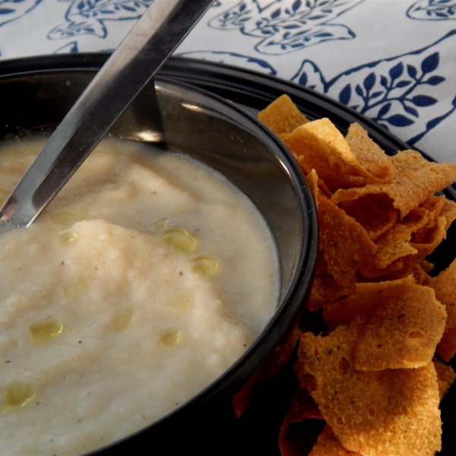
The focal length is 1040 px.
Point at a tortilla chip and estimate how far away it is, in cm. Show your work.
Position in the image: (342, 242)
Edges: (326, 197), (353, 283)
Size in pixels = sqrt((353 - 326)^2 + (283 - 197)^2) = 90 px
Actual size: about 3.4 cm
Distance from the camera = focal length * actual size / size in pixels = 1040 * 3.4 / 90 = 39.3 cm
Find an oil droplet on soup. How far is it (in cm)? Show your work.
Position in the image: (44, 329)
Edges: (29, 332), (62, 326)
Size in pixels = sqrt((62 - 29)^2 + (332 - 326)^2) = 34 px
Actual size: about 1.2 cm
Distance from the camera = focal length * actual size / size in pixels = 1040 * 1.2 / 34 = 36.7 cm
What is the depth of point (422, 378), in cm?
36.2
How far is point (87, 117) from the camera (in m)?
0.393
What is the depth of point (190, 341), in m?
0.350
